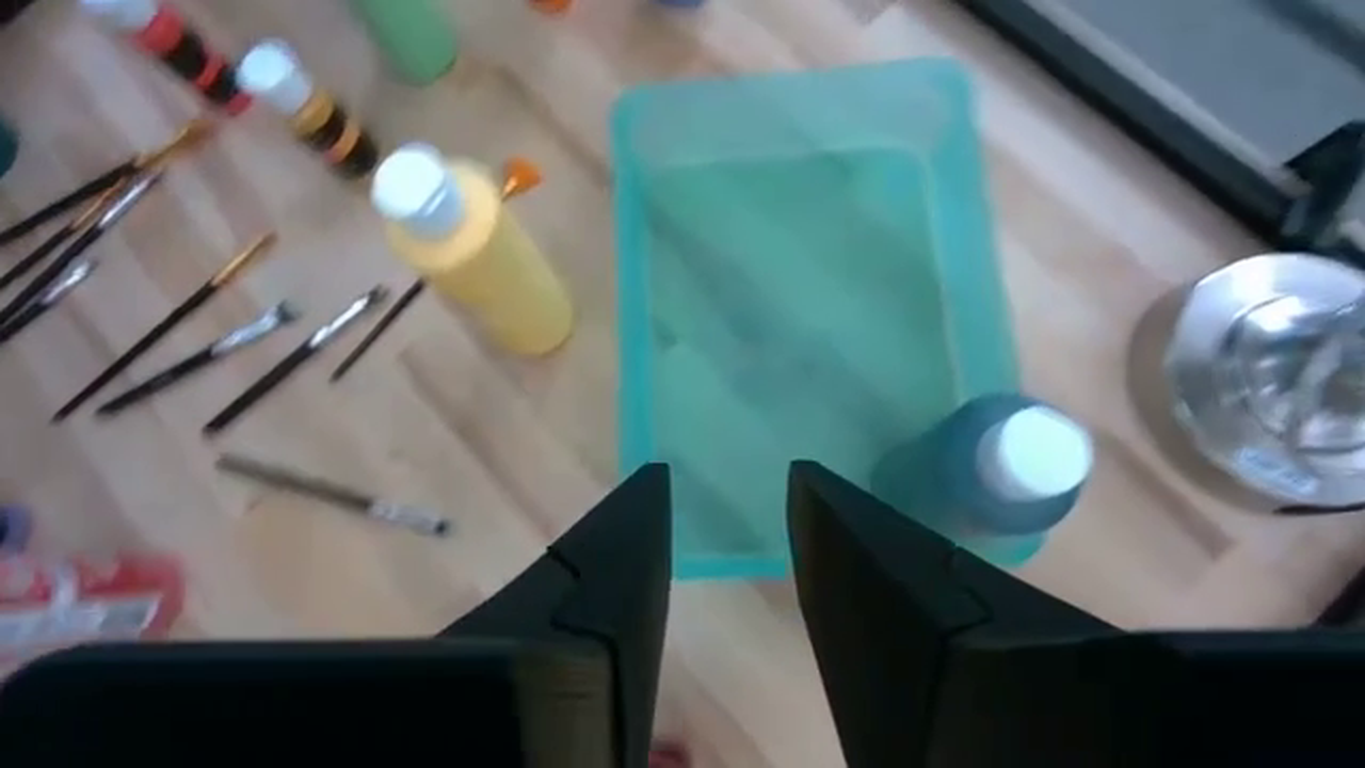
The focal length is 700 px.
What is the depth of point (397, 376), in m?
0.41
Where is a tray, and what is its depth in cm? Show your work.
Location: (800, 278)
Edges: (620, 340), (1004, 303)
Size in the image = sqrt((1004 - 620)^2 + (340 - 303)^2) = 386 px
Physical size ≈ 22.0 cm
Distance from the camera = focal length * physical size / size in the image = 700 * 22.0 / 386 = 39.9 cm
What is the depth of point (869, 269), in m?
0.40
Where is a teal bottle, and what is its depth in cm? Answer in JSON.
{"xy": [986, 470], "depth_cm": 22.3}
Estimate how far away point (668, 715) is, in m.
0.36
